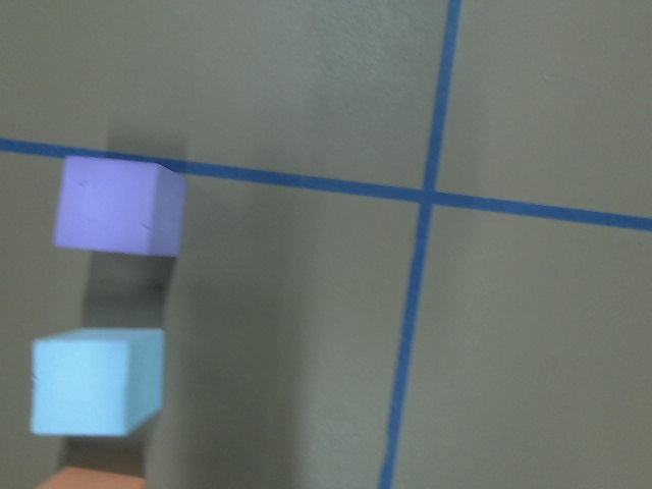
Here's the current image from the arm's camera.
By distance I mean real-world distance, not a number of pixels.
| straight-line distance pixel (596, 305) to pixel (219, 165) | 31 centimeters. |
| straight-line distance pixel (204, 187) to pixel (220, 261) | 6 centimeters. |
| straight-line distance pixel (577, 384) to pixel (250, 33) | 37 centimeters. |
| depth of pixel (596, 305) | 35 centimeters. |
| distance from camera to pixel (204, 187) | 36 centimeters. |
